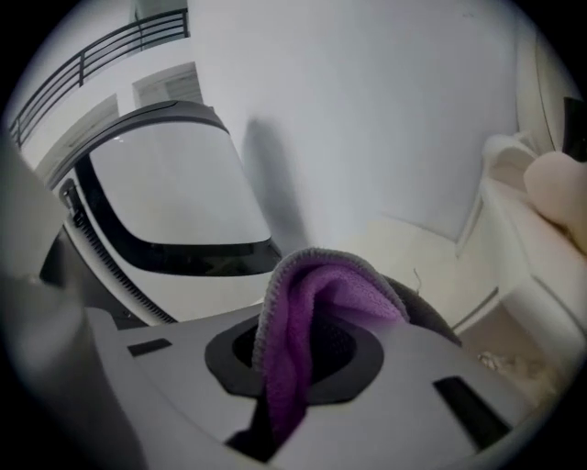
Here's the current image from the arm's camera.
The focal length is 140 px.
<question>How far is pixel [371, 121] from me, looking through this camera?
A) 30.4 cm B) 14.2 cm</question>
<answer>B</answer>
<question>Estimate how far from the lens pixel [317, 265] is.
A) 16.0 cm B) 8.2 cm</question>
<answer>B</answer>
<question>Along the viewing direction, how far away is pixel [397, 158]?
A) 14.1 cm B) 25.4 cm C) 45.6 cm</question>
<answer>A</answer>
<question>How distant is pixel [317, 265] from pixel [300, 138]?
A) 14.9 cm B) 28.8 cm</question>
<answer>B</answer>
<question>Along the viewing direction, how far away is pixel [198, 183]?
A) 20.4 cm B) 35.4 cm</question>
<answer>A</answer>
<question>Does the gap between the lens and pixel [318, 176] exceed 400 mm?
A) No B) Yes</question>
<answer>A</answer>
